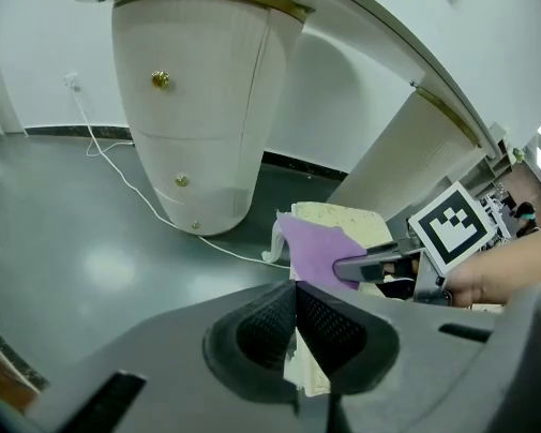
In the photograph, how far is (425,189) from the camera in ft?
1.323

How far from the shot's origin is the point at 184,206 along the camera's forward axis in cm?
44.4

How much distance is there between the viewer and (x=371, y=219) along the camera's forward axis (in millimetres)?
337

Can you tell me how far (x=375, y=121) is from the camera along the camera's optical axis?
2.112ft

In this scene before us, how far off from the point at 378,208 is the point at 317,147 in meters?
0.477

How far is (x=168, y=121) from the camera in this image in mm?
223

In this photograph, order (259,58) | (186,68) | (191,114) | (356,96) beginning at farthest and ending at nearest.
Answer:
(356,96) → (191,114) → (259,58) → (186,68)

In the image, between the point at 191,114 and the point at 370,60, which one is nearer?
the point at 191,114

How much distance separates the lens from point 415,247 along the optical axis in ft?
0.415

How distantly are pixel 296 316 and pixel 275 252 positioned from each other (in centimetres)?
44.1

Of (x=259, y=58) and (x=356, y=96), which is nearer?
(x=259, y=58)

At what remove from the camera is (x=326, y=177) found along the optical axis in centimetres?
100.7

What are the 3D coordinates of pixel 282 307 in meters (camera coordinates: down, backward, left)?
(0.055, -0.092, -0.006)

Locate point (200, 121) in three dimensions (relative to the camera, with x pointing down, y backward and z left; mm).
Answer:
(-156, -239, 121)

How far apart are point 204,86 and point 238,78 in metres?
0.053

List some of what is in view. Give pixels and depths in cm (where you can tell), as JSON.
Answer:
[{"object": "white cable", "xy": [135, 189]}, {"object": "white rounded cabinet", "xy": [198, 115], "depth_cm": 22.8}, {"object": "cloth", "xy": [316, 252], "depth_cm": 23.1}]

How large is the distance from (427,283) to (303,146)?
0.849 metres

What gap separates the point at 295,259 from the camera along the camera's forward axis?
0.773 feet
